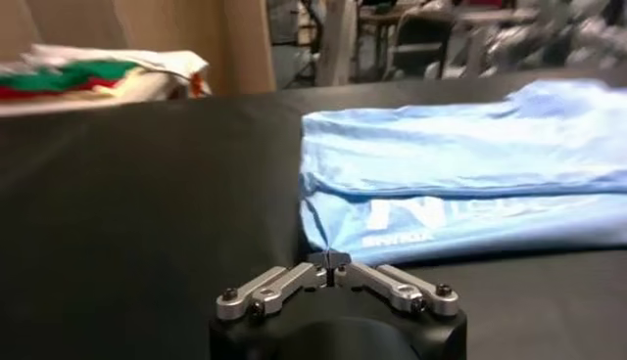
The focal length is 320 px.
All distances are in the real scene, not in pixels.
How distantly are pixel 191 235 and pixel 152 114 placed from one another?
1.087 feet

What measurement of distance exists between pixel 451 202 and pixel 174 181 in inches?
10.76

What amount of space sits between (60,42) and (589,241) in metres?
2.17

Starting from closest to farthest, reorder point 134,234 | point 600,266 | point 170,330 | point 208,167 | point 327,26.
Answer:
point 170,330 < point 600,266 < point 134,234 < point 208,167 < point 327,26

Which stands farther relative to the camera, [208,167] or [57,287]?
[208,167]

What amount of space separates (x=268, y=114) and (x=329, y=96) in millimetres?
119

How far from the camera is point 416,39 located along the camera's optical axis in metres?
3.64

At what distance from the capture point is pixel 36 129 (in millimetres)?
485

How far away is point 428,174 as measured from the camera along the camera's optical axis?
1.016ft

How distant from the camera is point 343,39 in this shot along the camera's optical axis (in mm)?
2342

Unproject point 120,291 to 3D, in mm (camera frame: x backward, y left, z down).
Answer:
(-221, 134, 76)

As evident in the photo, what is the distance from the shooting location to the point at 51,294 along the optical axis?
0.725 feet

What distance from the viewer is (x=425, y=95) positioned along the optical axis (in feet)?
1.73

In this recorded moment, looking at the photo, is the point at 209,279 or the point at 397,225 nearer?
the point at 209,279

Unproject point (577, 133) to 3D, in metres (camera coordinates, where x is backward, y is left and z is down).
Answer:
(-0.367, -0.304, -0.055)

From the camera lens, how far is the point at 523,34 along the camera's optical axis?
6.002 feet

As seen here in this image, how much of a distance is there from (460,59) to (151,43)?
2.61 meters

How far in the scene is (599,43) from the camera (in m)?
1.36

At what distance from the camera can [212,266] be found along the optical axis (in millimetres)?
237

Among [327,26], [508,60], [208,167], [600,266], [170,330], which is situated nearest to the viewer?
[170,330]

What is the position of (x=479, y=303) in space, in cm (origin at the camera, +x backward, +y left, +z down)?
(-20.0, -10.4, 7.7)

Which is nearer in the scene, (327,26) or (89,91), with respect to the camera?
(89,91)

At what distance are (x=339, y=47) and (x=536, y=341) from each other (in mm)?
2463
